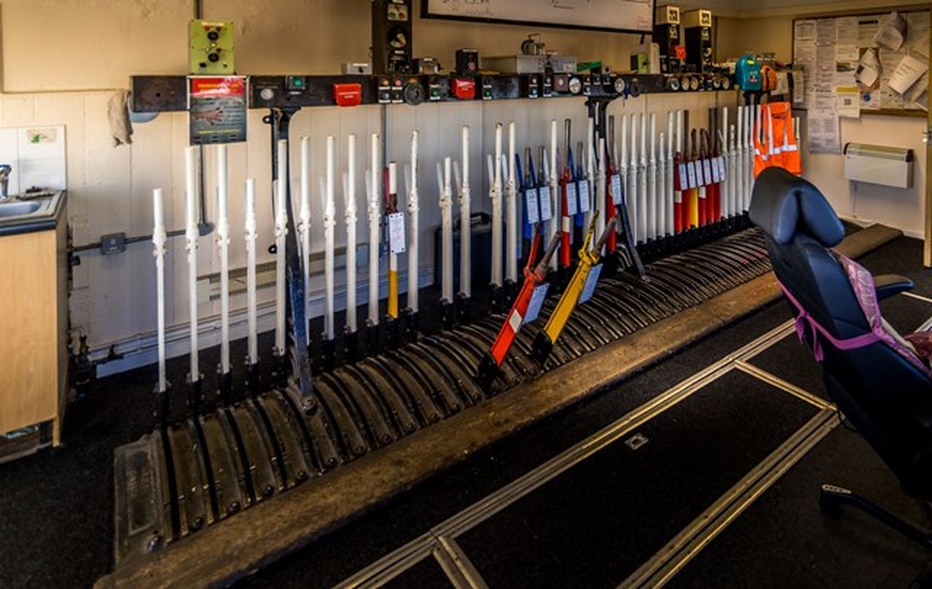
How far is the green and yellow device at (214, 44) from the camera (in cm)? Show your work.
Opposite edges: (211, 21), (211, 75)
Real span ≈ 19.5 cm
Span in the image = 75 - 21 = 54 px
Focal length ≈ 640 px
Depth = focal length × real span / span in the image = 640 × 19.5 / 54 = 231.1 cm
